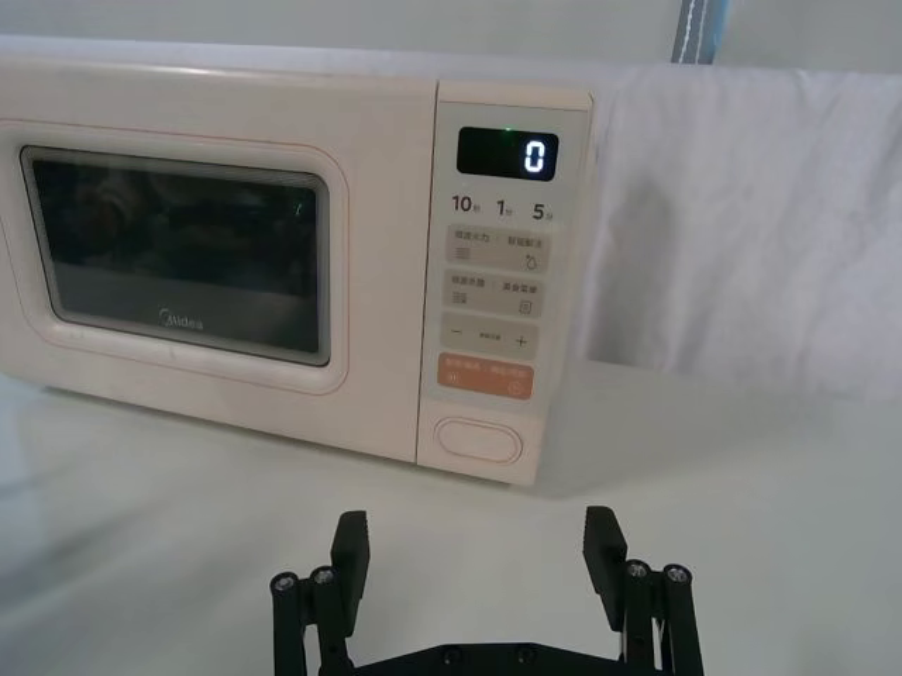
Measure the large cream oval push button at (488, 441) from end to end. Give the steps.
Actual size ≈ 5.6 cm
Endpoints: (436, 431), (520, 448)
Size in pixels = sqrt((520 - 436)^2 + (448 - 431)^2) = 86 px
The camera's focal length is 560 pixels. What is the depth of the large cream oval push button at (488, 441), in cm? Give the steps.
Depth = focal length * actual size / size in pixels = 560 * 5.6 / 86 = 36.5 cm
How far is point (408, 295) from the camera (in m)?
0.336
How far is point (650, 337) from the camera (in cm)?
66.3
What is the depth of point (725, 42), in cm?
63.3
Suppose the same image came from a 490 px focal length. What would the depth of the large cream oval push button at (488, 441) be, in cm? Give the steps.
Depth = focal length * actual size / size in pixels = 490 * 5.6 / 86 = 31.9 cm
